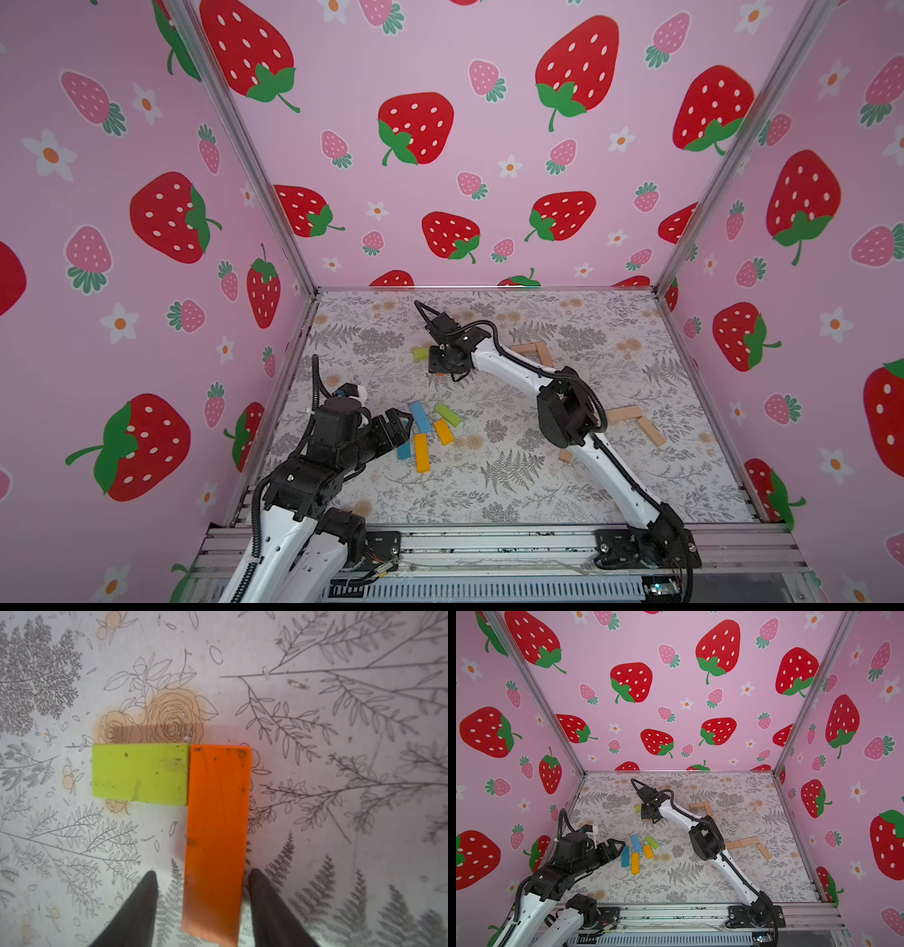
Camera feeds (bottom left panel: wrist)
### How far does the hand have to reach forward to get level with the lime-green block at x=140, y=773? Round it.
3cm

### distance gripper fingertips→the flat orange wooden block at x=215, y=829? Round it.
3cm

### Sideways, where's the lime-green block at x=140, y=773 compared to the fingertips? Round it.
left: 3cm

